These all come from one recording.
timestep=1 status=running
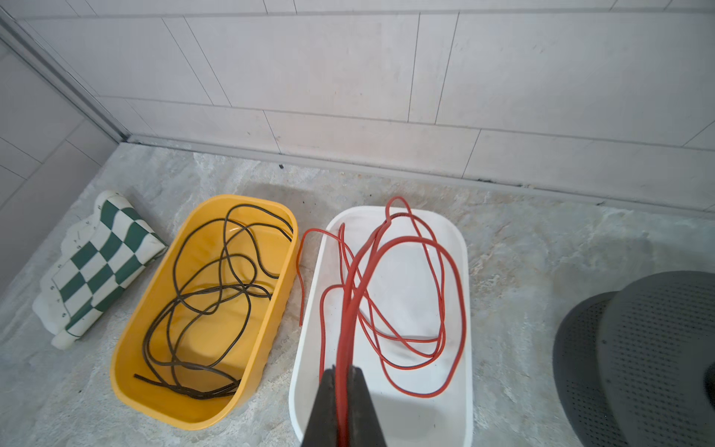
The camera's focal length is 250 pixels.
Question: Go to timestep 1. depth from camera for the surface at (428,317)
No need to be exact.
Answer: 31 cm

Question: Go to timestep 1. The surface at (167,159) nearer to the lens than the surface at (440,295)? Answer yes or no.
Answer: no

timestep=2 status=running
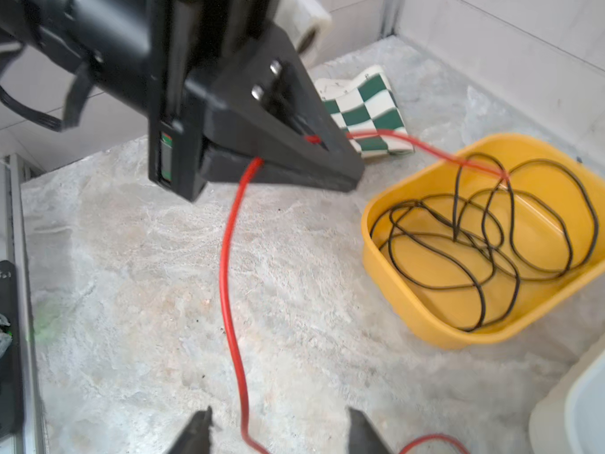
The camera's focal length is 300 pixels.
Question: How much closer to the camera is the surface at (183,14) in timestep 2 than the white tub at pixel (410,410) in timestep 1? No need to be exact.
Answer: 17 cm

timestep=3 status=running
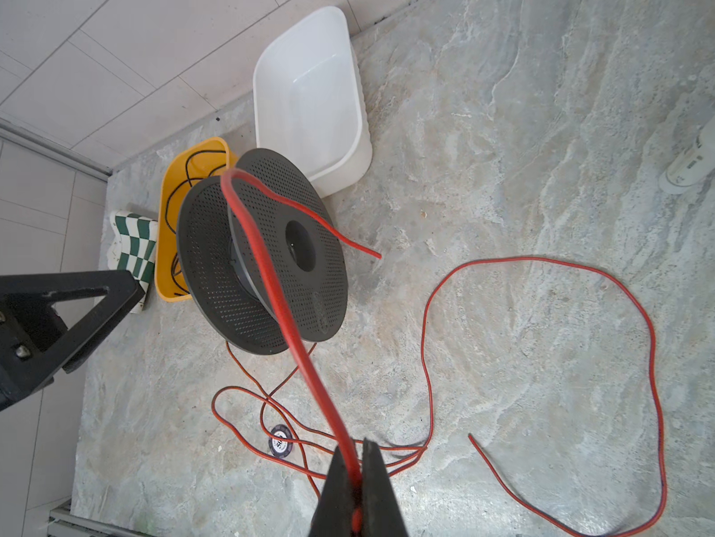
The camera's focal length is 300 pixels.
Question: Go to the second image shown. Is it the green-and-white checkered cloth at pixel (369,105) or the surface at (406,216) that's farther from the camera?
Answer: the green-and-white checkered cloth at pixel (369,105)

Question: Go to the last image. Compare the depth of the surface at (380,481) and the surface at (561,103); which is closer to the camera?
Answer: the surface at (380,481)

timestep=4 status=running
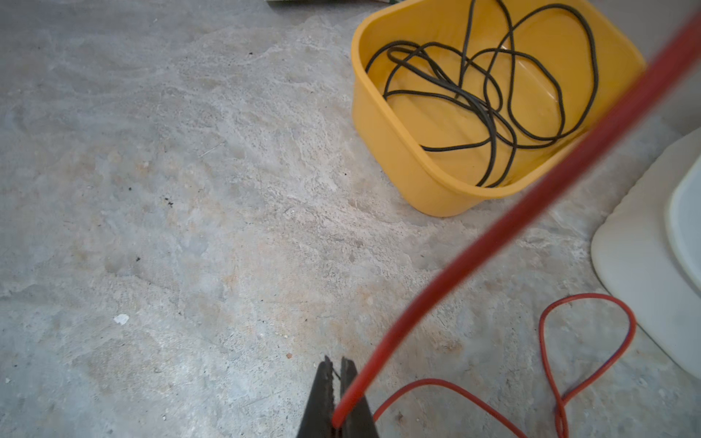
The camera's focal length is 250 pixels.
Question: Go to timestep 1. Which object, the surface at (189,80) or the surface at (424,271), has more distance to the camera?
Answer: the surface at (189,80)

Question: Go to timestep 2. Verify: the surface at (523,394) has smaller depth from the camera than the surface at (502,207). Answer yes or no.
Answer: yes

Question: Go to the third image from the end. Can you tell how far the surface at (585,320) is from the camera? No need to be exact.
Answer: 32 cm

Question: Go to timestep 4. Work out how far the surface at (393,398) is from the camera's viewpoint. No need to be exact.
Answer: 17 cm

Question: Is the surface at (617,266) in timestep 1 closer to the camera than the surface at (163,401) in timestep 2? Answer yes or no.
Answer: no

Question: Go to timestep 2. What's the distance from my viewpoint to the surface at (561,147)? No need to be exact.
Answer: 46 cm

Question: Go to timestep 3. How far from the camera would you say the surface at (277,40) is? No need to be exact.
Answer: 48 cm

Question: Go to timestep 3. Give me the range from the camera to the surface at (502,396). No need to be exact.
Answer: 31 cm

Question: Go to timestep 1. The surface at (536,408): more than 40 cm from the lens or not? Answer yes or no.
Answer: no

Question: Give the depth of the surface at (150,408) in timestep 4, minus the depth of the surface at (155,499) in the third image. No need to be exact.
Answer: -33 cm

